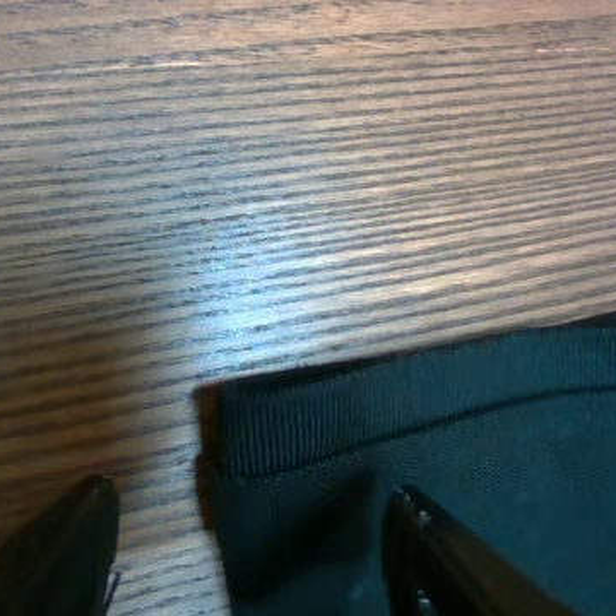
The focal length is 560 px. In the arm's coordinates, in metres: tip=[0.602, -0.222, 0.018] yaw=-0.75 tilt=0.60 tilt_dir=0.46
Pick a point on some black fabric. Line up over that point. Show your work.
Black fabric: at (598, 435)
Going straight down, the gripper lands at: (230, 484)
Gap right in the picture ≈ 0.088 m
Gap up in the picture ≈ 0.008 m
Picture right, in the arm's axes = (cos(yaw), sin(yaw)) = (cos(-0.75), sin(-0.75)) = (0.732, -0.682)
Picture up, in the arm's axes = (-sin(yaw), cos(yaw)) = (0.682, 0.732)
Move = gap right * picture right + gap up * picture up = 0.088 * (0.732, -0.682) + 0.008 * (0.682, 0.732) = (0.070, -0.054) m
New position = tip + move = (0.602, -0.222) + (0.070, -0.054) = (0.672, -0.276) m
Distance to move = sqrt(0.070^2 + (-0.054)^2) = 0.088 m
Lined up before the move (within 0.02 m)? 0.088 >= 0.02, so no
